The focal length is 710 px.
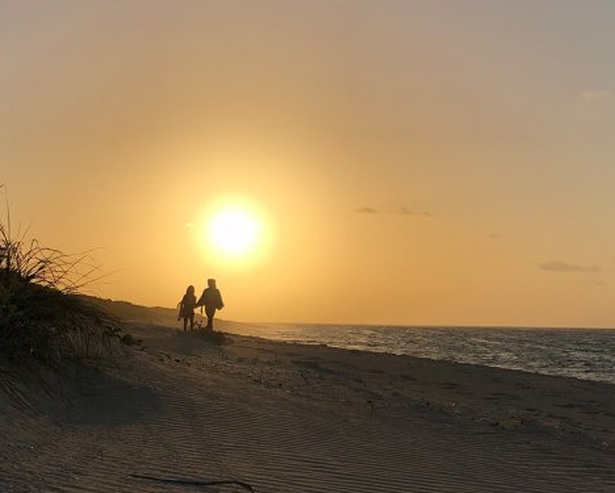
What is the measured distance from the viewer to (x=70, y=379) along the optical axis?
9.55 m

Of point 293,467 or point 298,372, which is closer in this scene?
point 293,467

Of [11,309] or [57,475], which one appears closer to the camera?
[57,475]

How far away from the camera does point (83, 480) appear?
5326mm

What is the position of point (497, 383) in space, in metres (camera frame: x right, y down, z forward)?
(4.46, 3.23, 17.22)

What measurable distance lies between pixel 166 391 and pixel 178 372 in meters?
1.87

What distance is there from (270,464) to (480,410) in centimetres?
647

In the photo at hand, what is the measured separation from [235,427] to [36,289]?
11.0 feet

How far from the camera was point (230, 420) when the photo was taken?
30.4ft

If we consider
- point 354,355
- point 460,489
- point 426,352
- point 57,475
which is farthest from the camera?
point 426,352

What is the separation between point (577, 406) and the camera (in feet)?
45.8

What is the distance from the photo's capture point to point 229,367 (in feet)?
49.0

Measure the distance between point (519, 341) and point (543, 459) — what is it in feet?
177

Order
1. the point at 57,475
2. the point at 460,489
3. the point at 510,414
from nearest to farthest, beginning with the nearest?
the point at 57,475
the point at 460,489
the point at 510,414

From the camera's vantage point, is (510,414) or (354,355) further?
(354,355)

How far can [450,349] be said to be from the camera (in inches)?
1528

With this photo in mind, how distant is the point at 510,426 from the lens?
35.9 ft

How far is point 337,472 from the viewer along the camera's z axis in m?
6.98

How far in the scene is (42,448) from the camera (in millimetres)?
6094

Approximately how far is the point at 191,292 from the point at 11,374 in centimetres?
1658

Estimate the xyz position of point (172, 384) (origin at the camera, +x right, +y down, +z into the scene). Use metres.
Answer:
(-2.13, 2.18, 11.04)

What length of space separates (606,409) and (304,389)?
574 centimetres

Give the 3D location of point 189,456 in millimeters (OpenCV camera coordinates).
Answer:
(-1157, 2060, 6895)
